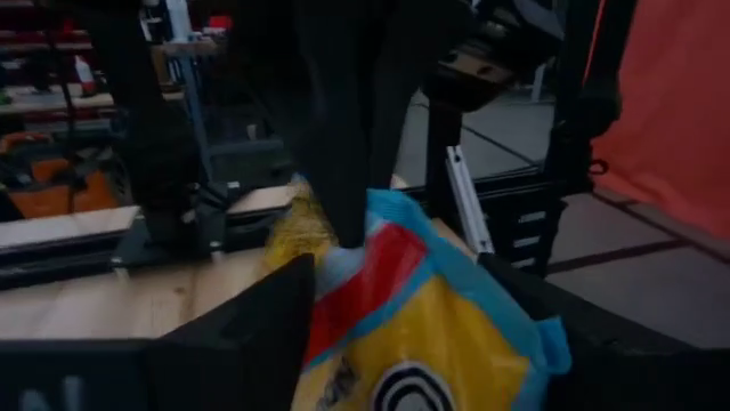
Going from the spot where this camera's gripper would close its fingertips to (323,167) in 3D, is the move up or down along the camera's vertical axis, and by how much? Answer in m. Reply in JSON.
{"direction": "up", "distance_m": 0.031}

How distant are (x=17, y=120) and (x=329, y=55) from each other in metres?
3.05

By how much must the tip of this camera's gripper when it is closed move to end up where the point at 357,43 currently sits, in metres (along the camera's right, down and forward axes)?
(-0.013, -0.071, 0.006)

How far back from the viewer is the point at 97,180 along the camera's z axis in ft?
6.59

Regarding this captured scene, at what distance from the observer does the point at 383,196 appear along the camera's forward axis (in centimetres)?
10.7

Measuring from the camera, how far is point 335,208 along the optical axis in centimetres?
10.5

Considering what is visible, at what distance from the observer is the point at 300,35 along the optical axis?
10.5 centimetres

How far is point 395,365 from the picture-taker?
0.271 feet

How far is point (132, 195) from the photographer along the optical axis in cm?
41.1

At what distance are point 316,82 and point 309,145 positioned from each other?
0.02 meters

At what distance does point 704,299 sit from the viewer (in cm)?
172.2

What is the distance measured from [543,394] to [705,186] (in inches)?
107.61

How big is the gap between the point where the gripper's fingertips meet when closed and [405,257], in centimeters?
2.0

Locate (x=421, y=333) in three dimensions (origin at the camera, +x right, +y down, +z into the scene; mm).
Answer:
(12, 27, 81)

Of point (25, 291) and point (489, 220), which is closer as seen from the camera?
point (25, 291)

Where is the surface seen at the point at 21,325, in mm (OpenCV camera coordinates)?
(-356, 119, 375)

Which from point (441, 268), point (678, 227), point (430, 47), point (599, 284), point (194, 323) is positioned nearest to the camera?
point (194, 323)

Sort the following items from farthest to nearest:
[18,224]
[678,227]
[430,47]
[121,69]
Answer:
[678,227]
[18,224]
[121,69]
[430,47]

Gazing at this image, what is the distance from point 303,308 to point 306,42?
2.91 inches

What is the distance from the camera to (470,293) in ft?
0.27

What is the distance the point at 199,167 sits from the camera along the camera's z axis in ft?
1.47

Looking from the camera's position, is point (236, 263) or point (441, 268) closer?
point (441, 268)

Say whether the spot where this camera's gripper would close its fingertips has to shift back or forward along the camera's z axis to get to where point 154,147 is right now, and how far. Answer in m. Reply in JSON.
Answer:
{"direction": "forward", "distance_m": 0.282}

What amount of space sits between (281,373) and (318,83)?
0.08 m

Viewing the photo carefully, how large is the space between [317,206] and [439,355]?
53 millimetres

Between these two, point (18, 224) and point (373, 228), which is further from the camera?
point (18, 224)

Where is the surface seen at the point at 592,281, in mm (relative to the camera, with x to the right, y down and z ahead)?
(1149, 366, 1876)
